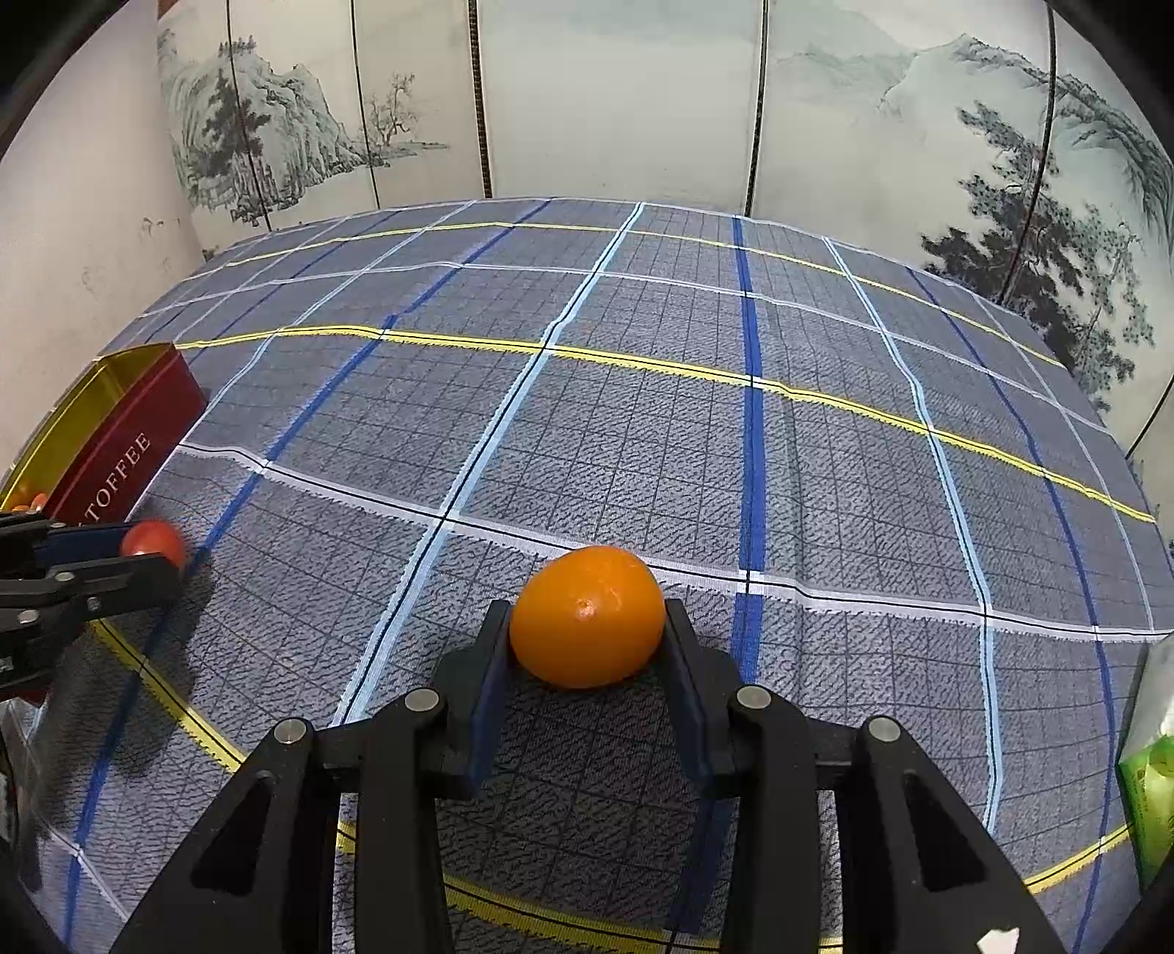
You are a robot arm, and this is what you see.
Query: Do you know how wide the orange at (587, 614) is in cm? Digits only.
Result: 3.7
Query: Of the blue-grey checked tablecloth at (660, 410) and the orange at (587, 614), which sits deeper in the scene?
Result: blue-grey checked tablecloth
